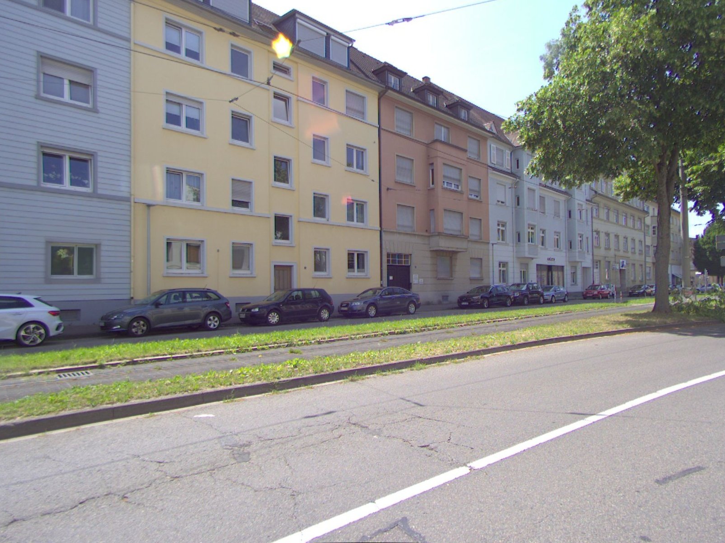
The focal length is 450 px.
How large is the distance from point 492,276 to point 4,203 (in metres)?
32.2

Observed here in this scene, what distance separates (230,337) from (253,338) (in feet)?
1.82

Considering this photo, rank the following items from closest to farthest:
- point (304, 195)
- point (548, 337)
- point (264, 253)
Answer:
point (548, 337) < point (264, 253) < point (304, 195)

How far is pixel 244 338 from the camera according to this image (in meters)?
10.4

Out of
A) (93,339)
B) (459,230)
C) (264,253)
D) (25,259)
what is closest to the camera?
(93,339)

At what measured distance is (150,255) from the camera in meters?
18.7

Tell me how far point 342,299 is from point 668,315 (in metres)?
12.9

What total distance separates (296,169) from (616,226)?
52.9 m

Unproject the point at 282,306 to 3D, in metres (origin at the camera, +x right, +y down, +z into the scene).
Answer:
(-3.18, 1.35, 17.92)

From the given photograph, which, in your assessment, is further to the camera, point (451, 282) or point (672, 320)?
point (451, 282)

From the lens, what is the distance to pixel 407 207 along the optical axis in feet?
99.1

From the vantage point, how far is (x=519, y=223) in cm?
3978

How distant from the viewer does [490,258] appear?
37.1 metres

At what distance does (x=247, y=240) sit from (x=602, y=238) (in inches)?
1970

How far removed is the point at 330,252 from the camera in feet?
83.2

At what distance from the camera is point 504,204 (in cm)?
3918

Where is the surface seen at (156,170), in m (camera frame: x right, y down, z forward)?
(-8.60, -4.06, 18.89)

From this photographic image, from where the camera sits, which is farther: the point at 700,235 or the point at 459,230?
the point at 700,235

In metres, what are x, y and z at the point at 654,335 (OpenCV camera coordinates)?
(7.04, 1.48, 10.62)

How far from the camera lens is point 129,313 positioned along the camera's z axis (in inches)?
556

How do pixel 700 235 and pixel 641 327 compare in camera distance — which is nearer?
pixel 641 327

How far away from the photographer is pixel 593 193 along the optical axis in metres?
54.4

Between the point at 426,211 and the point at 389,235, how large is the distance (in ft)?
13.8
